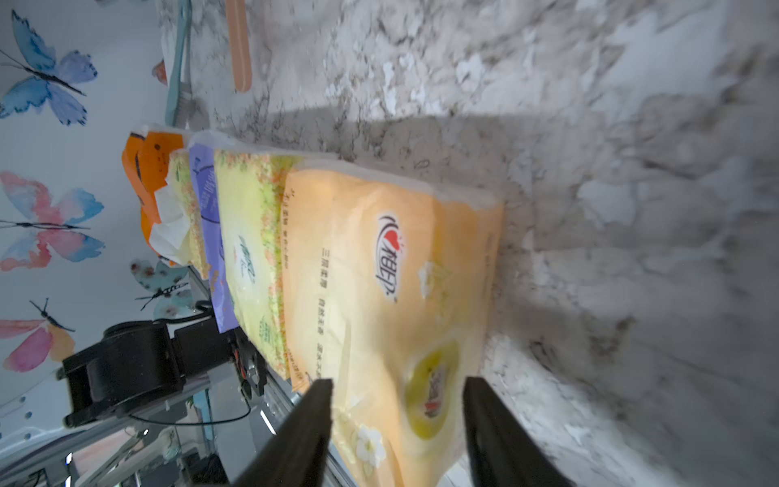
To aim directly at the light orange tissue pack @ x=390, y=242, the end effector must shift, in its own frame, up.
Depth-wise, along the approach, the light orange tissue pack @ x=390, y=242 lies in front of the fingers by 1.5 cm.
